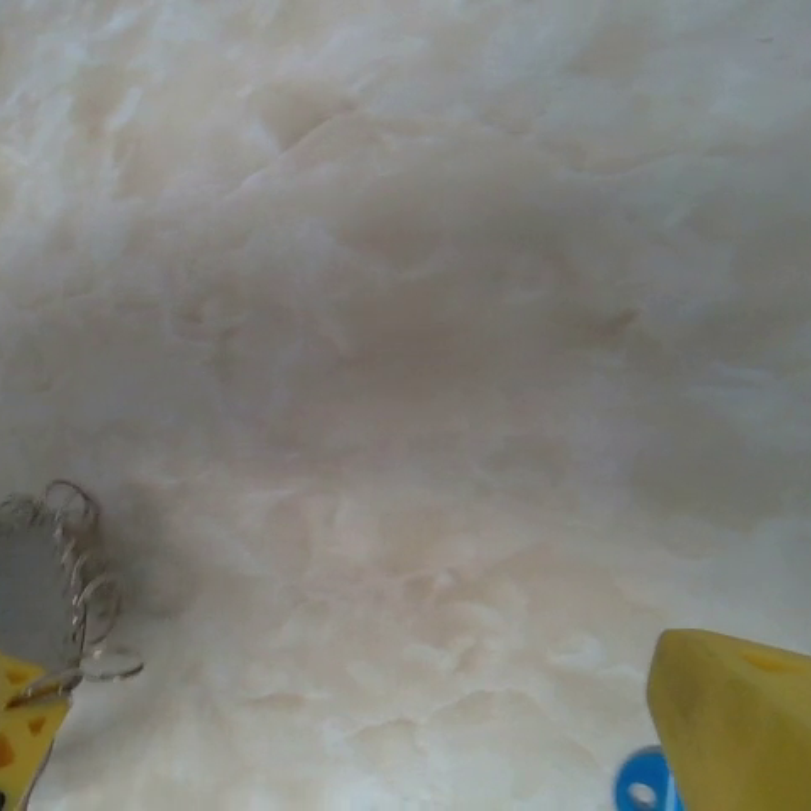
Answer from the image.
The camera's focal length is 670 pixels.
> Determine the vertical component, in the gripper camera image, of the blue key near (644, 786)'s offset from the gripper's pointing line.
down: 7 centimetres
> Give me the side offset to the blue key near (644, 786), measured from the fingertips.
right: 8 centimetres
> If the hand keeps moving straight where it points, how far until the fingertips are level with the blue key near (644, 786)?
about 3 centimetres
